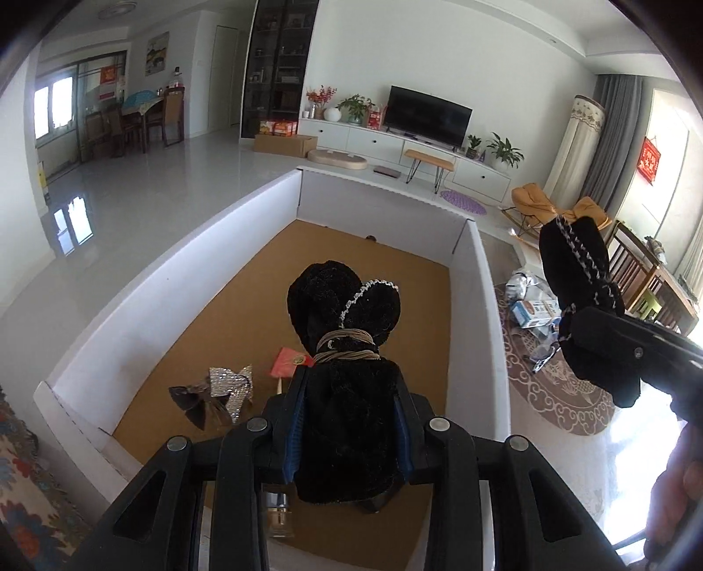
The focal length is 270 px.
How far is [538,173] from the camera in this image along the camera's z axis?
2.17 m

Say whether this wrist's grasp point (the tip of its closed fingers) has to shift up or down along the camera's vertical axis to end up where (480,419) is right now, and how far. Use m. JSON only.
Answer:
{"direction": "down", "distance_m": 0.048}

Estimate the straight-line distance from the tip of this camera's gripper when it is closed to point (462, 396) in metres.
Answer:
0.15

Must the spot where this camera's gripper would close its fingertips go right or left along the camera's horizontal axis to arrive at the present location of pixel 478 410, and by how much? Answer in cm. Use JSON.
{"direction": "right", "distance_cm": 10.2}

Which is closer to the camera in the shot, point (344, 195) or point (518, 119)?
point (344, 195)

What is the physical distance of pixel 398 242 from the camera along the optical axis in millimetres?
444

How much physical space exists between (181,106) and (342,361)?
4.56m

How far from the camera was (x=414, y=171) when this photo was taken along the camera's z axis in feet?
8.16

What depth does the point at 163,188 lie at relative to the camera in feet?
6.03

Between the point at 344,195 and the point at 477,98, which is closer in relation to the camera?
the point at 344,195

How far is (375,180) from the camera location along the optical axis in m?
2.30

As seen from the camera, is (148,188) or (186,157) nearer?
(148,188)

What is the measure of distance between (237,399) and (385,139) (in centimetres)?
292.2

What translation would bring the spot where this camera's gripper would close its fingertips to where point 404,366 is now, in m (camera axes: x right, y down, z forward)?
(0.066, 0.033, 0.160)

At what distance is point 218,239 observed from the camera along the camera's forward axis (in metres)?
0.27

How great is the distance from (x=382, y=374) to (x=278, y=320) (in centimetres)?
22.4

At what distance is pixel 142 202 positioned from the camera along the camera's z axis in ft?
5.41

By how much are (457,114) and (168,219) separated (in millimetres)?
2840

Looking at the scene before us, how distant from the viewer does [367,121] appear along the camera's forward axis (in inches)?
94.39

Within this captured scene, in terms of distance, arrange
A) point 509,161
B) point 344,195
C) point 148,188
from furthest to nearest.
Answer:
point 509,161 → point 148,188 → point 344,195

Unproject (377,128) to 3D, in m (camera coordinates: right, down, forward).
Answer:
(0.349, -1.886, 2.422)

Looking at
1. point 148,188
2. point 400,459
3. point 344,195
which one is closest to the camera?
point 400,459

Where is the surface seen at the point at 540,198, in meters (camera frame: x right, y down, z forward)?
(1.634, -0.890, 1.695)

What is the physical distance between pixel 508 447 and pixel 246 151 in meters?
3.39

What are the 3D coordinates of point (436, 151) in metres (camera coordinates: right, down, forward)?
(0.940, -1.577, 2.344)

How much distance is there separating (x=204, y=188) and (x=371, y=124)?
5.931 feet

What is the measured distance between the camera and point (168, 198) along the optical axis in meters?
1.72
